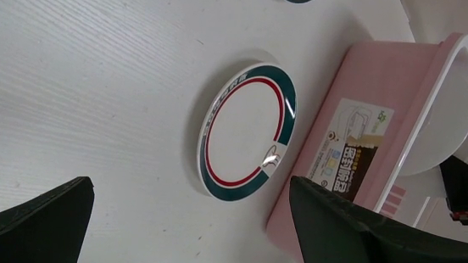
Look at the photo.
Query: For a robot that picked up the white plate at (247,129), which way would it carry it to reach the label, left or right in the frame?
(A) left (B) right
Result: (B) right
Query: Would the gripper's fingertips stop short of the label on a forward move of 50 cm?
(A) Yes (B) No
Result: (B) No
